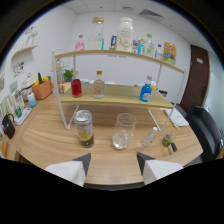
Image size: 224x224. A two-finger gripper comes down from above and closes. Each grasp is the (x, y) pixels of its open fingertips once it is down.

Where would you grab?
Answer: [[112, 123], [137, 129]]

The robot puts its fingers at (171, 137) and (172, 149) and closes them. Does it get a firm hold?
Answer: No

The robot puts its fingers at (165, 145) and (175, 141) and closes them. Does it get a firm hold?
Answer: Yes

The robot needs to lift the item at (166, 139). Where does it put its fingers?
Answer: [[167, 149], [175, 143]]

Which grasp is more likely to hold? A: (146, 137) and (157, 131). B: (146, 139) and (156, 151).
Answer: A

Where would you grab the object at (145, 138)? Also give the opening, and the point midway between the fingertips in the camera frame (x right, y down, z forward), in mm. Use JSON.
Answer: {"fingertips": [[143, 131], [159, 140]], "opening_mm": 74, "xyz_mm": [149, 87, 298]}

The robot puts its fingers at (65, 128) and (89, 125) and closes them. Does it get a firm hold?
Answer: No

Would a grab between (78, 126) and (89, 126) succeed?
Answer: No

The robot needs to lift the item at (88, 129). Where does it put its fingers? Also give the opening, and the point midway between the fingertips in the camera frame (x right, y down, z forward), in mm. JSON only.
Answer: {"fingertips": [[72, 124], [95, 121]], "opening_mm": 75, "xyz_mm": [-89, 33, 265]}

